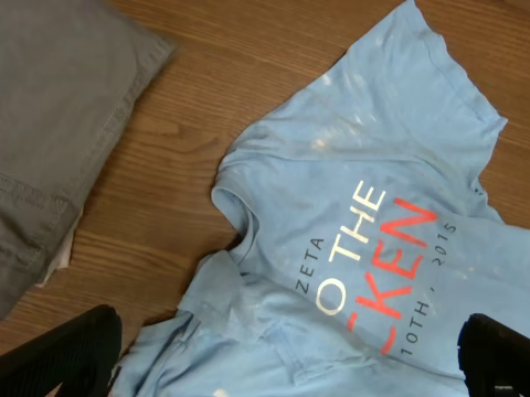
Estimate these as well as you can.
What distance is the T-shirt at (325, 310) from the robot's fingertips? Around 298 mm
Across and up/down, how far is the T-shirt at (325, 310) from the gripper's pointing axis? 34 mm right and 200 mm down
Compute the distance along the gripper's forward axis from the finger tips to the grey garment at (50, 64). Around 215 mm
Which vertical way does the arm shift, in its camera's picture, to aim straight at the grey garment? Up
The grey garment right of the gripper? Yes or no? No
